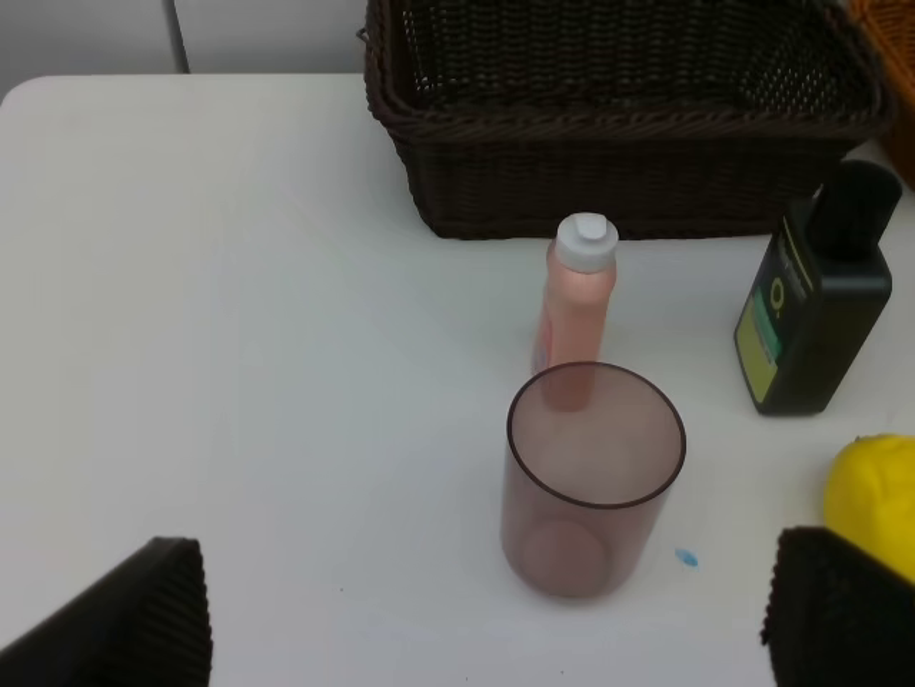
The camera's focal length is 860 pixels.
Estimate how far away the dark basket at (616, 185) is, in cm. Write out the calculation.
Physical size ~ 28.1 cm
Edges: (378, 120), (887, 120)
Size in the image = 887 - 378 = 509 px
Distance = focal length * physical size / size in the image = 860 * 28.1 / 509 = 47.5 cm
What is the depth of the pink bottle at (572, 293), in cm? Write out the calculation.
Physical size ~ 3.1 cm
Edges: (544, 290), (608, 299)
Size in the image = sqrt((608 - 544)**2 + (299 - 290)**2) = 65 px
Distance = focal length * physical size / size in the image = 860 * 3.1 / 65 = 41.0 cm
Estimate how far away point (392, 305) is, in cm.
52.6
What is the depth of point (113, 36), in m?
0.710
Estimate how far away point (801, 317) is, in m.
0.413
